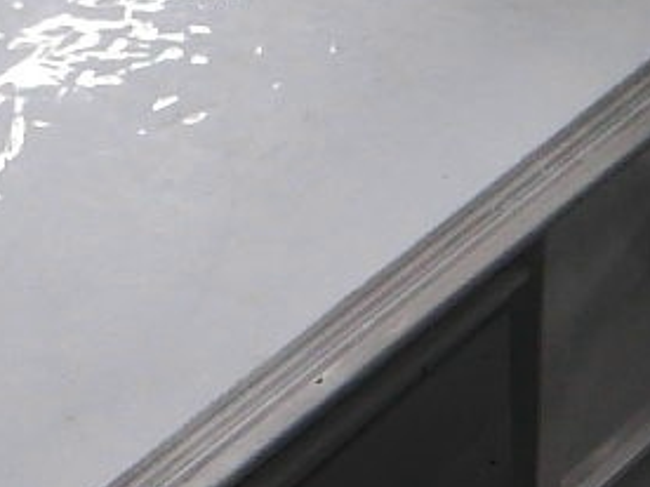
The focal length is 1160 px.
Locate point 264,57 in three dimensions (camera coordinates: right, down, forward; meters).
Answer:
(-0.015, -0.045, 0.286)

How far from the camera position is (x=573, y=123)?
0.323m

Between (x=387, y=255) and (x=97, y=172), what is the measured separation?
0.079 metres

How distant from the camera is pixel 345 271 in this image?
11.83 inches

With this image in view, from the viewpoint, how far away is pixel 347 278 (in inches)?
11.85

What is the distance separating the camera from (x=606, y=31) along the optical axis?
0.324 m

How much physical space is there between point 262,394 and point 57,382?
0.052 meters

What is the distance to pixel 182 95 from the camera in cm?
27.8

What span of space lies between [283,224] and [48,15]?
2.95 inches

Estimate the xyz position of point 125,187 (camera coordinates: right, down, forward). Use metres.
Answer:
(-0.047, -0.013, 0.275)

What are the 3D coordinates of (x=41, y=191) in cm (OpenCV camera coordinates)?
(-6.5, -1.2, 26.7)

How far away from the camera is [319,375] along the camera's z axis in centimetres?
29.7

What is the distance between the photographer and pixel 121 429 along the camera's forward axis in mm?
281

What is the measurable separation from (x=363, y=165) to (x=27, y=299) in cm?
9.1

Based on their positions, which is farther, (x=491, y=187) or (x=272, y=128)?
(x=491, y=187)

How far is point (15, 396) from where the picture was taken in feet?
0.883

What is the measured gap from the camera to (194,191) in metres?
0.282

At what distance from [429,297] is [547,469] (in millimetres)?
333

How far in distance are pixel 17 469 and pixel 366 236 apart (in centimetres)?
10.4

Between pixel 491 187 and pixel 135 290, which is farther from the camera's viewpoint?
pixel 491 187
